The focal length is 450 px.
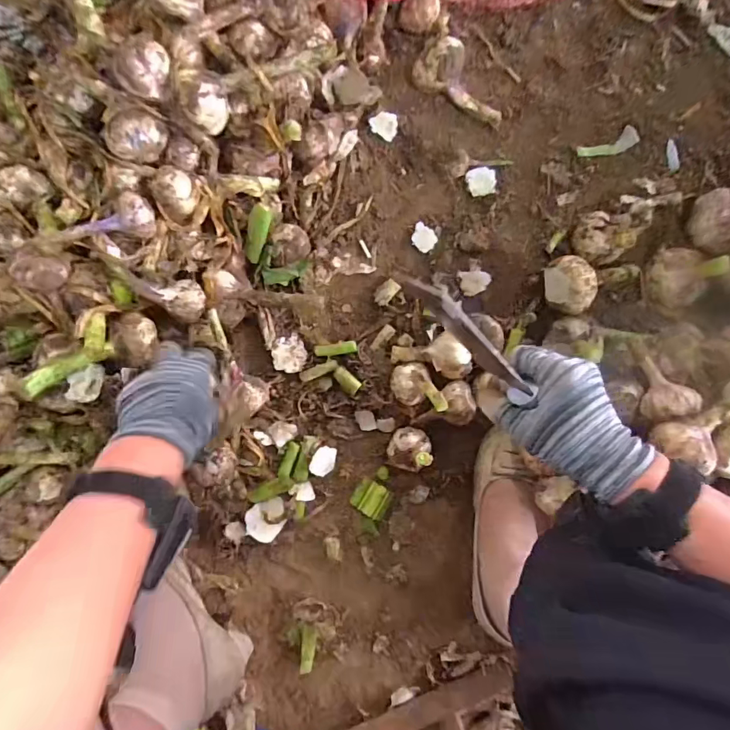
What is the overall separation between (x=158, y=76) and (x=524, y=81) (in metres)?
0.382

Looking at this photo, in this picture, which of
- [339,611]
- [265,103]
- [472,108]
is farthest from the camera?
[339,611]

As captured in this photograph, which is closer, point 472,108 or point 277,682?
point 472,108

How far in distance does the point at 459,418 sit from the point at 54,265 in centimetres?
41.3

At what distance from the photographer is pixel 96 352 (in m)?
0.402

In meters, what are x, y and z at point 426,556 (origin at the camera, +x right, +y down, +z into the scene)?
(0.074, 0.231, 0.543)

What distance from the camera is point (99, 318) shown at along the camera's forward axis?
0.423m

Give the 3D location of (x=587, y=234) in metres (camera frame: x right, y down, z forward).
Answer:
(0.237, -0.139, 0.478)

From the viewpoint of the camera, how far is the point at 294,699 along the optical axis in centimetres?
55.5

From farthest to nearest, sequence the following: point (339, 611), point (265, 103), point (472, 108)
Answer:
point (339, 611) > point (472, 108) > point (265, 103)

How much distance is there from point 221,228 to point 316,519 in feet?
1.107

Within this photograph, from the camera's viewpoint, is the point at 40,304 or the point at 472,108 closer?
the point at 40,304

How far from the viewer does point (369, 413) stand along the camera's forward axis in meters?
0.517

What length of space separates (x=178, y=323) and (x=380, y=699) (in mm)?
508

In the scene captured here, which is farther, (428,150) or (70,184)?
(428,150)

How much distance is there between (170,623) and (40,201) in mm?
433

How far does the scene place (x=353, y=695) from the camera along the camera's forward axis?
55.5cm

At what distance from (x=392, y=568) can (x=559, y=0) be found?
0.673 metres

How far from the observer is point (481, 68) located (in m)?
0.501

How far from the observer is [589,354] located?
0.423 m

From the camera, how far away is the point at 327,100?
0.456 meters

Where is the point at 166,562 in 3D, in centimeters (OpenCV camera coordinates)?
(-15.4, 15.3, 34.9)

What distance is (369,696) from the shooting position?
1.819 ft
